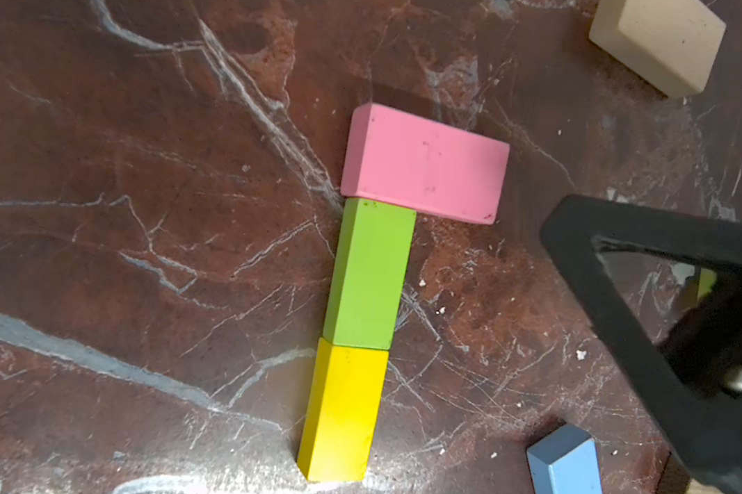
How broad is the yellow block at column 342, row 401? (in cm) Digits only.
3
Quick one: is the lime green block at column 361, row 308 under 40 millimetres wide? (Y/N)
Y
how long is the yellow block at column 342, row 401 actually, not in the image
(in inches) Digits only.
2
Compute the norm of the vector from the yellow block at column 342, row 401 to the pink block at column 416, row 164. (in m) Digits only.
0.08
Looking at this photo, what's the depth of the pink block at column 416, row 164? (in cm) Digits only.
17
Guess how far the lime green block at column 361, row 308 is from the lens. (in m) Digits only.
0.17
